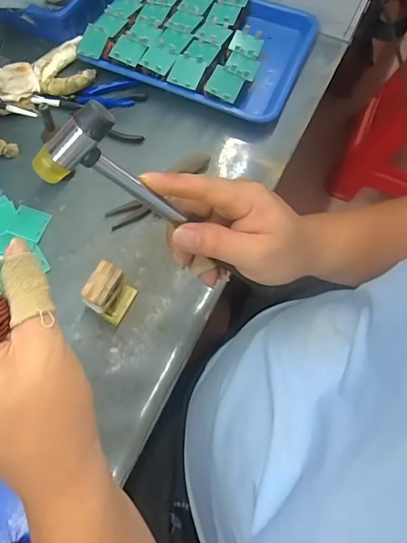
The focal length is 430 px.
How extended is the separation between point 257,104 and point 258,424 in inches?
18.47

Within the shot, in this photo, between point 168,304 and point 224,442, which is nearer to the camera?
point 224,442

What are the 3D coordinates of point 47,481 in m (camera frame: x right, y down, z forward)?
(-0.084, 0.105, 0.238)

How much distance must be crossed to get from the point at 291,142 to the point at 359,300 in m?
0.308

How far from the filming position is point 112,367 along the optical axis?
0.496 m

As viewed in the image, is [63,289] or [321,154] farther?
[321,154]

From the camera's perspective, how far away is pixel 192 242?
1.076 feet

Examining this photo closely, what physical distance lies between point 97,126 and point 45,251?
31.0 centimetres

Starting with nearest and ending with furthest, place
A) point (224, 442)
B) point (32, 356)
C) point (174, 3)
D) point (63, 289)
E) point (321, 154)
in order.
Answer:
point (32, 356)
point (224, 442)
point (63, 289)
point (174, 3)
point (321, 154)

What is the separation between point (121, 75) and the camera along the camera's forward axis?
60.8 cm

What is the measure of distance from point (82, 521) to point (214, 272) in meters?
0.195

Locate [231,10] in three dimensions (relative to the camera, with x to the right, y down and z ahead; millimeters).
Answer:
(46, -419, 642)

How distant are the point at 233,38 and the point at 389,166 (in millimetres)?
860

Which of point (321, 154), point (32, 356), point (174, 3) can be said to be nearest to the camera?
point (32, 356)

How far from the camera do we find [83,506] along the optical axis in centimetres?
24.7

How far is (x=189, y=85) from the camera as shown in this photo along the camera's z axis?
586mm

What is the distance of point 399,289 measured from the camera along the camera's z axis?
35.2cm

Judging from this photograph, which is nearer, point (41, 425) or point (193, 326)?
point (41, 425)

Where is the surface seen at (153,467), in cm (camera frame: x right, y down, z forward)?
(-6.1, 20.1, 51.1)

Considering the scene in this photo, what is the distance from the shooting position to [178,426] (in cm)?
54.2

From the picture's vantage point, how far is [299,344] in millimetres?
397

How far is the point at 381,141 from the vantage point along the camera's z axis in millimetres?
1301

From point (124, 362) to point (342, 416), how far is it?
250 mm
